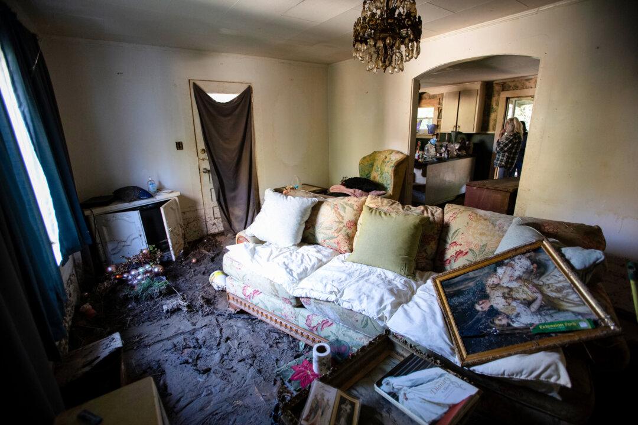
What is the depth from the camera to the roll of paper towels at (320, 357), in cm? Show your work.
Opposite edges: (322, 342), (321, 375)
True span across the line of sight ≈ 16.6 cm
Apparent span = sqrt((322 - 321)^2 + (375 - 342)^2) = 33 px
Focal length ≈ 300 px
Distance from the camera = focal length * true span / apparent span = 300 * 16.6 / 33 = 150.9 cm
